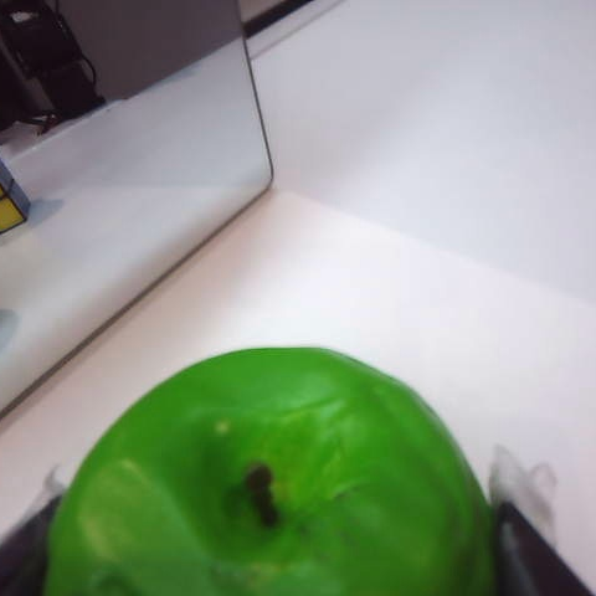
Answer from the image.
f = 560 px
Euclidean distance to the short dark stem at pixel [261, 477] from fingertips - 1.0 centimeters
